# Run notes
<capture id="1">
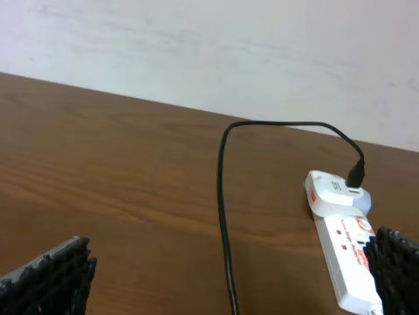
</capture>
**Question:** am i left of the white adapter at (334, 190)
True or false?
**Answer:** True

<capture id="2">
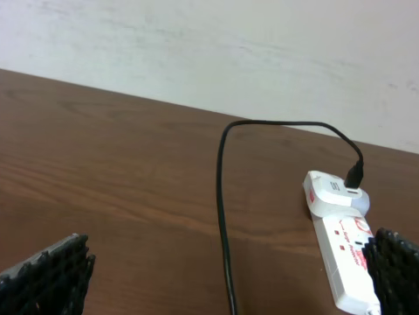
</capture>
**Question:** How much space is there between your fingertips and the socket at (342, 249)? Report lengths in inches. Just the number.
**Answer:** 10

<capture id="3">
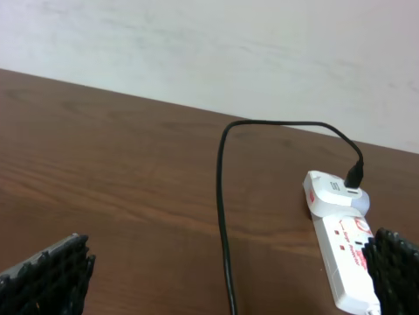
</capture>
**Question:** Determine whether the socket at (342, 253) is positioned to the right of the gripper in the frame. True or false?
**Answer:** True

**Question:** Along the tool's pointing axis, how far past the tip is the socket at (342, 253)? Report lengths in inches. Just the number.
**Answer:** 6

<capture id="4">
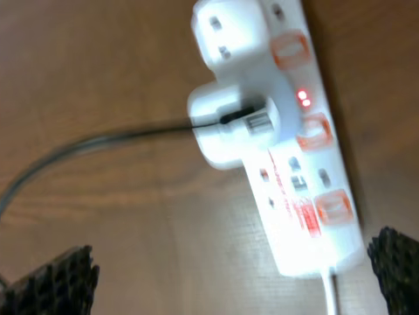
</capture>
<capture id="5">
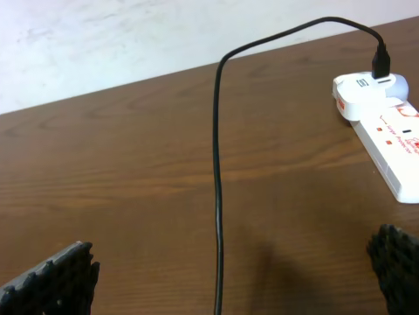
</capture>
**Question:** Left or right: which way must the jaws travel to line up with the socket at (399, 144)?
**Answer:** right

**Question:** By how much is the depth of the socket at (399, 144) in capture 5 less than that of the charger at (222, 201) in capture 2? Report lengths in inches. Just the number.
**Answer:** 4

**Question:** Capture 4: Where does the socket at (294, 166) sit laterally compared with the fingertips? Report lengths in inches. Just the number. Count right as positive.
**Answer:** 2

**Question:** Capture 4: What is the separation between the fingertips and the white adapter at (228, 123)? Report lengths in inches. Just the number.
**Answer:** 3

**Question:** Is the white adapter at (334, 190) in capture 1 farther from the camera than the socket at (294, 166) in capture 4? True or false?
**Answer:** True

